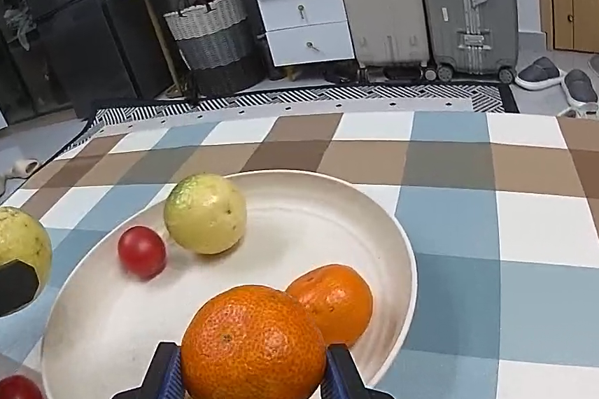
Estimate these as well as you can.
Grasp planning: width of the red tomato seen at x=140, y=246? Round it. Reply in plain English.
A gripper closing on the red tomato seen at x=140, y=246 needs an opening of about 3cm.
